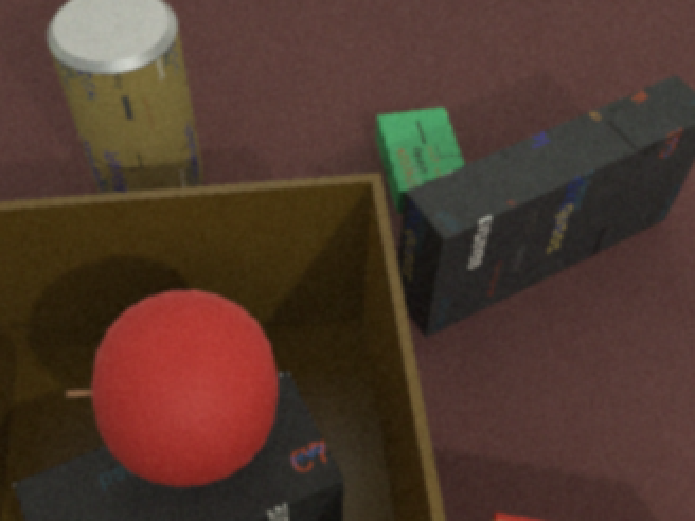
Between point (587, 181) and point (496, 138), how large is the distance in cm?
14.2

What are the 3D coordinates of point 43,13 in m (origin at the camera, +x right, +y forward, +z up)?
(-0.220, 0.653, 0.178)

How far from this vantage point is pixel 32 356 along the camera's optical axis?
18.85 inches

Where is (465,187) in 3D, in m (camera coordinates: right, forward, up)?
(0.059, 0.439, 0.036)

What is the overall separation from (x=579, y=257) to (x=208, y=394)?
28.5cm

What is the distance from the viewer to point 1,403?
442 millimetres

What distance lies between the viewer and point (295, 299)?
0.473 meters

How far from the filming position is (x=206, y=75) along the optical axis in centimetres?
61.8

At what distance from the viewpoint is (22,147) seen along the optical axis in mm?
575

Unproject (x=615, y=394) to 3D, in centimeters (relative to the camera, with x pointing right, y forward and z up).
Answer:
(14.7, 47.4, -7.4)

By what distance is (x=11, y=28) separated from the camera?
642mm

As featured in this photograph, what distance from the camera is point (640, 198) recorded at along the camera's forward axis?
50.3 centimetres

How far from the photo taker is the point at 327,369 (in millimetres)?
477

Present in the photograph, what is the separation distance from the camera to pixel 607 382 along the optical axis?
479 millimetres
